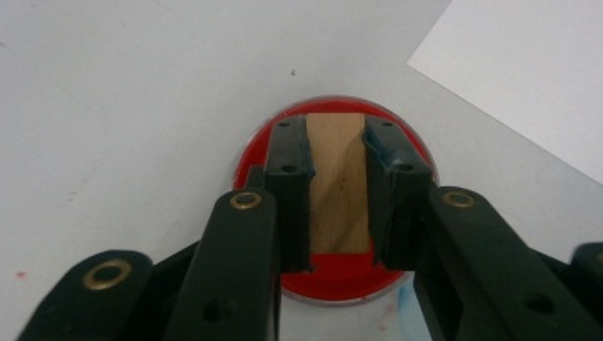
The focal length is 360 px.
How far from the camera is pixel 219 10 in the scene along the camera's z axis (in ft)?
0.567

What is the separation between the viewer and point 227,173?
0.157 metres

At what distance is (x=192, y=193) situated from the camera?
0.515 ft

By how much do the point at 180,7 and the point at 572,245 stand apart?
0.199 m

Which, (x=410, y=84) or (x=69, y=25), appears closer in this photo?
(x=410, y=84)

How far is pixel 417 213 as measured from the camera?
3.26 inches

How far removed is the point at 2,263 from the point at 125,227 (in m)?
0.057

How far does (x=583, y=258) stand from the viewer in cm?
6.2

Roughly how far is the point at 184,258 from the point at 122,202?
101 millimetres

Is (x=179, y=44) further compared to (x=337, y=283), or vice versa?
(x=179, y=44)

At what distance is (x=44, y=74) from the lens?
0.581ft

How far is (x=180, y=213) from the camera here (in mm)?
156

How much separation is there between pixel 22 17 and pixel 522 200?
24.9cm

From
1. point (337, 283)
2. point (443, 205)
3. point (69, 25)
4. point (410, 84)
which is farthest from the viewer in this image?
point (69, 25)

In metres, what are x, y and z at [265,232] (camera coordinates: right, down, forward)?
(-0.007, 0.012, 0.069)

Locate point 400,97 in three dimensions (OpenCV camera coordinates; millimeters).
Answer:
(43, -32, 154)

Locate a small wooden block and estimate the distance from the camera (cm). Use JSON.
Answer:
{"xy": [337, 188], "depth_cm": 10.0}

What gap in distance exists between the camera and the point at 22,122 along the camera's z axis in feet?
0.568
